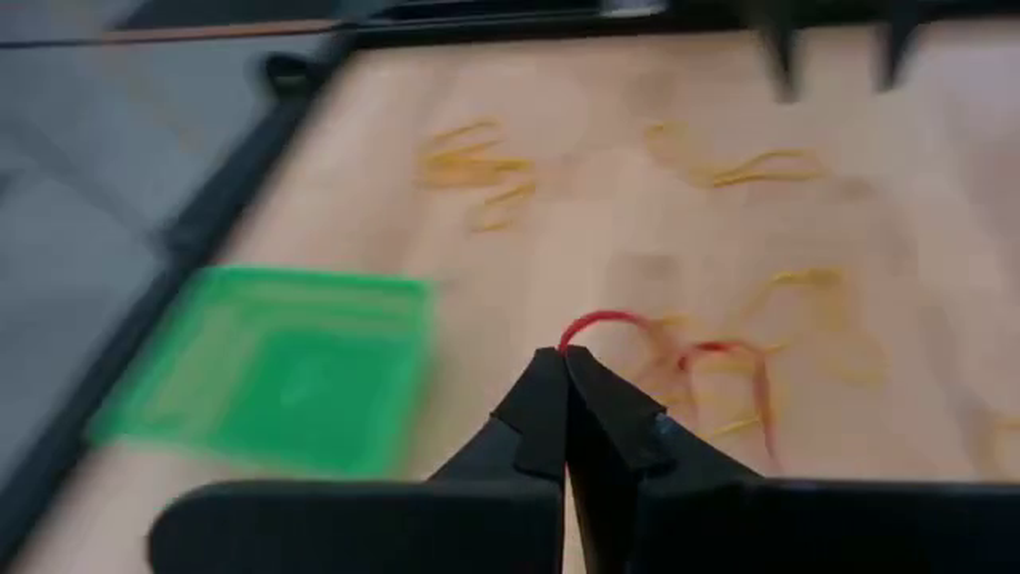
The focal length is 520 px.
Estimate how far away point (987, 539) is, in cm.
3.5
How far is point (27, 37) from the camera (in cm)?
276.2
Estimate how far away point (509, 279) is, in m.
0.348
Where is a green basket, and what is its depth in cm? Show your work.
Pixel: (274, 380)
Endpoints: (250, 463), (277, 269)
Apparent size = √((277 − 250)² + (463 − 269)²) = 196 px
Real size ≈ 11.3 cm
Depth = focal length × real size ÷ apparent size = 520 × 11.3 ÷ 196 = 30.0 cm
